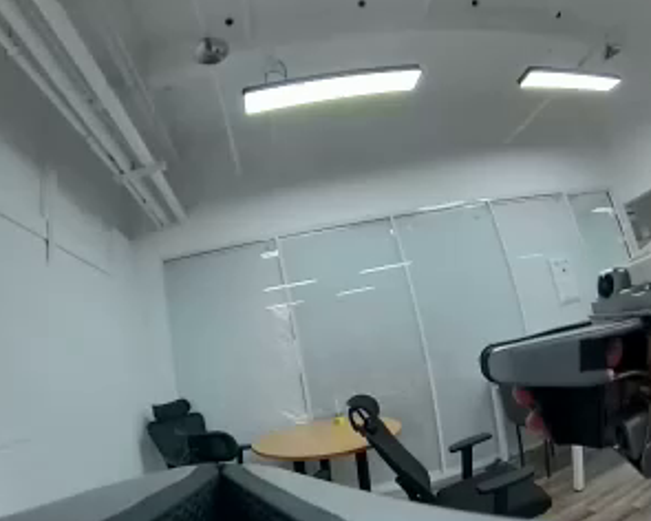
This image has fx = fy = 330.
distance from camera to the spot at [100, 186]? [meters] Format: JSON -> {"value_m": 2.373}
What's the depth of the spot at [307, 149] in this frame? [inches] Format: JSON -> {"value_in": 134.6}
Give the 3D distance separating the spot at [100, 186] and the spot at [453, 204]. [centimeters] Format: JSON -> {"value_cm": 332.8}
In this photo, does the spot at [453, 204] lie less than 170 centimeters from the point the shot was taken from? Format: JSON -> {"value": false}
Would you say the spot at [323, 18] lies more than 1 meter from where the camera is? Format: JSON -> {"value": true}
